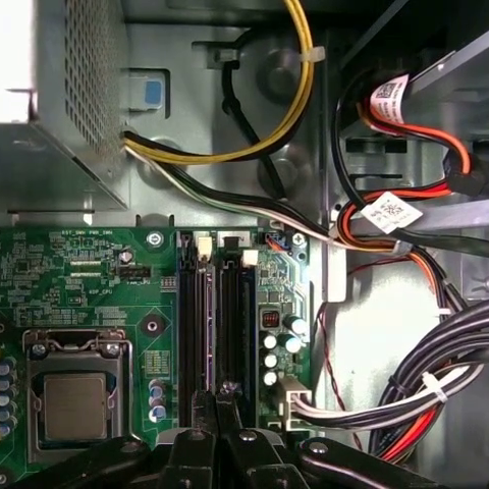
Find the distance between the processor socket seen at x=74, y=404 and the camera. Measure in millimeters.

The processor socket seen at x=74, y=404 lies at roughly 195mm from the camera.

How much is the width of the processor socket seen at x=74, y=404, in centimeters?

The true width of the processor socket seen at x=74, y=404 is 3.0cm.

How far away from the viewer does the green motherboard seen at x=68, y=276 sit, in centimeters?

The camera sees the green motherboard seen at x=68, y=276 at a depth of 20.1cm.

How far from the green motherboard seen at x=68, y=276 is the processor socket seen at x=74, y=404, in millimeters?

A string stretched from the processor socket seen at x=74, y=404 to the green motherboard seen at x=68, y=276 would measure 62mm.

